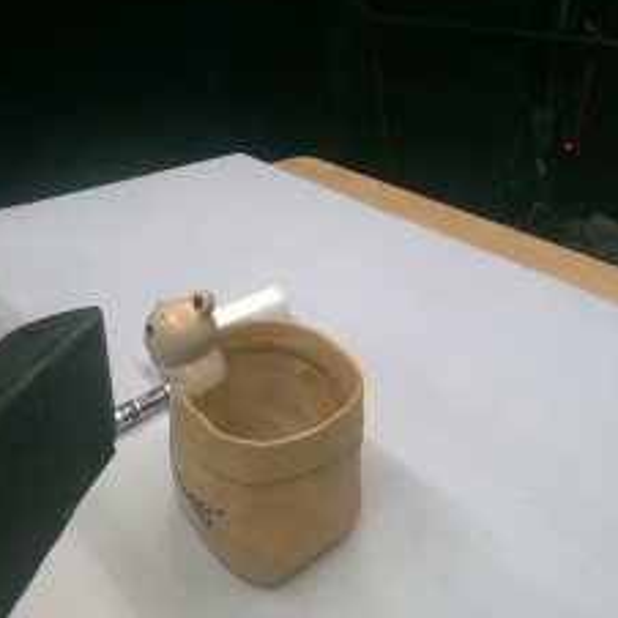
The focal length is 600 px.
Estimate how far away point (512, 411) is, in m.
0.323
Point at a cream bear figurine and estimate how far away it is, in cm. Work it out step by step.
Location: (181, 329)
Edges: (176, 300), (192, 394)
Size in the image = sqrt((192 - 176)^2 + (394 - 300)^2) = 95 px
True size ≈ 3.5 cm
Distance from the camera = focal length * true size / size in the image = 600 * 3.5 / 95 = 22.1 cm
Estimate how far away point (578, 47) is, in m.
1.082
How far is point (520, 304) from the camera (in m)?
0.420
